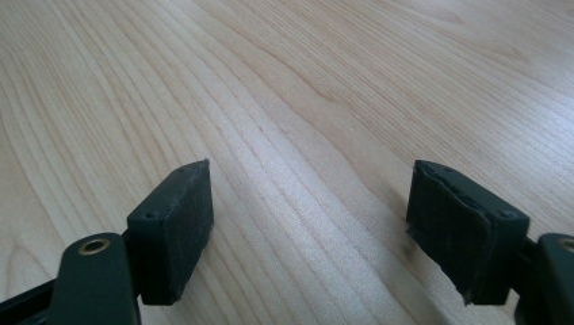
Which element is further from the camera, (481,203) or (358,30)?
(358,30)

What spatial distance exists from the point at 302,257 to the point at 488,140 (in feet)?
0.300

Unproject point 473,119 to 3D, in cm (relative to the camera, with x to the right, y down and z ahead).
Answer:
(8.1, -1.8, 12.7)

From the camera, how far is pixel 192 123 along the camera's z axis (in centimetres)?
12.6

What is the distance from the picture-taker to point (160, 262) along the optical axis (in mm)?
64

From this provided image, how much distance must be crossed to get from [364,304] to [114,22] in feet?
0.601

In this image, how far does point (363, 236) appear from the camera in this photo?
102mm

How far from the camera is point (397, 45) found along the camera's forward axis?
151mm

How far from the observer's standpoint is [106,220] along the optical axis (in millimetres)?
105

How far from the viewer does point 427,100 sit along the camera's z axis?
13.2 cm

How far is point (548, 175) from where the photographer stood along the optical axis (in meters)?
0.113

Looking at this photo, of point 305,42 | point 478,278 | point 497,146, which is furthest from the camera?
point 305,42

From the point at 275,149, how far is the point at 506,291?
0.084 meters

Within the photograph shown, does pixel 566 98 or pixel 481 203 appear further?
pixel 566 98

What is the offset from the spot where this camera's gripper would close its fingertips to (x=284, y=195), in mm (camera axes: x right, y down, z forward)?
(-9, 6, -3)

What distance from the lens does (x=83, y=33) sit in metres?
0.156

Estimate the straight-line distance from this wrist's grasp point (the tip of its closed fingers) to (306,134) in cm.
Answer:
2.1

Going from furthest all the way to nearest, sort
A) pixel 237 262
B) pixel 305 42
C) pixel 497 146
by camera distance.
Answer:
1. pixel 305 42
2. pixel 497 146
3. pixel 237 262

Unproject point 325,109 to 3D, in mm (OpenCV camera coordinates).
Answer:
(17, -23, 130)

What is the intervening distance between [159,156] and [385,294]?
0.097 m

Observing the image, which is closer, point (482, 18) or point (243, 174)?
point (243, 174)

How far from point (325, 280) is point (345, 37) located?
12.1 cm

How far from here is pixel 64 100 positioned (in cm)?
13.2

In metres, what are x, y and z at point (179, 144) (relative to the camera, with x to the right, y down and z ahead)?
(-0.044, -0.007, 0.121)

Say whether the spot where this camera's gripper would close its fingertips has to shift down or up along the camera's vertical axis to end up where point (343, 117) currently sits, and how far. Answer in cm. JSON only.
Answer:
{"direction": "up", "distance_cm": 2.6}

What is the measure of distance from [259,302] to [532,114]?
5.44 inches

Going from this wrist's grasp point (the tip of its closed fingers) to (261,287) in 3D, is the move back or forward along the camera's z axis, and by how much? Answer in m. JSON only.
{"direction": "back", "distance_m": 0.019}
